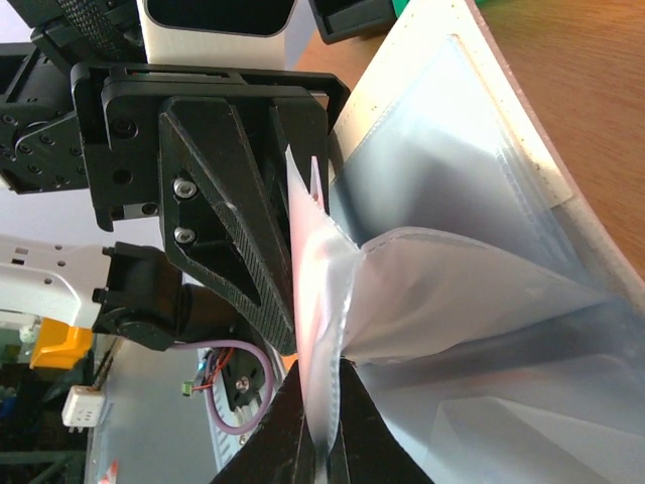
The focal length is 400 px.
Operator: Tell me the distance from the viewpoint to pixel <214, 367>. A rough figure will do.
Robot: 42 cm.
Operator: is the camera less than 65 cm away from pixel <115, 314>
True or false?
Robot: True.
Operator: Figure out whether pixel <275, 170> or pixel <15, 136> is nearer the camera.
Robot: Pixel <275, 170>.
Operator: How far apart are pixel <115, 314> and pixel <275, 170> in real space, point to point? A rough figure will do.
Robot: 29 cm.
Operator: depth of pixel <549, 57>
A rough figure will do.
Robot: 25 cm.
